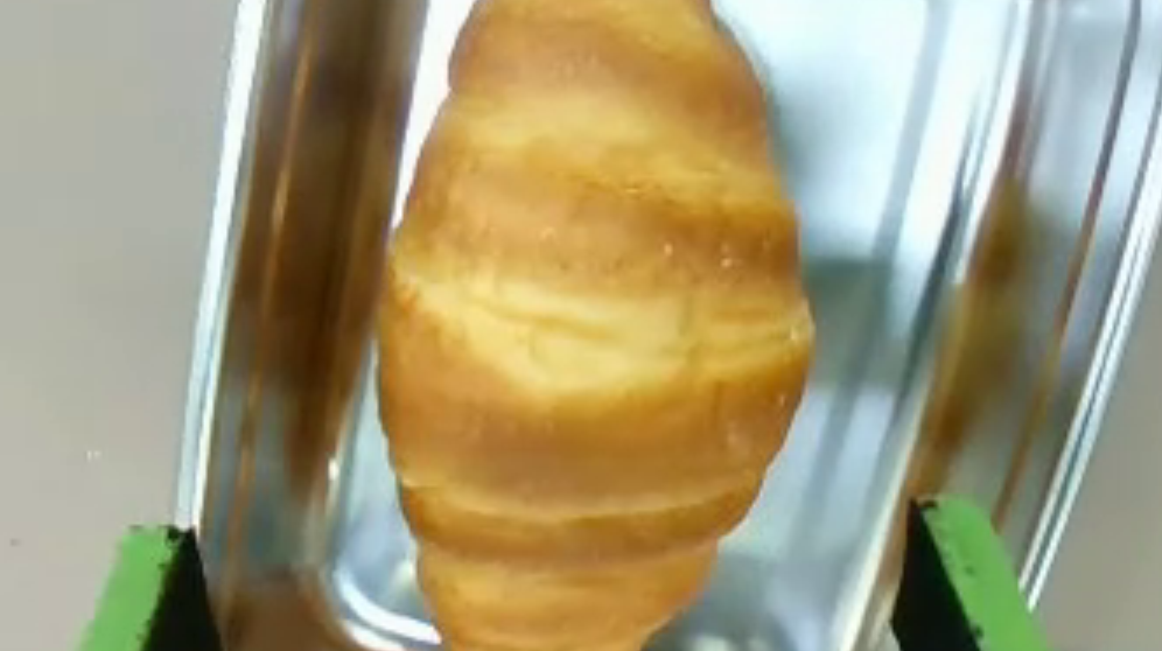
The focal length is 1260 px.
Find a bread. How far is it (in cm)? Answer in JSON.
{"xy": [593, 313], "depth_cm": 17.8}
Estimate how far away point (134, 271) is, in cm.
23.8
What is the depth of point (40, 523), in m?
0.25
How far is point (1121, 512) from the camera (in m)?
0.22
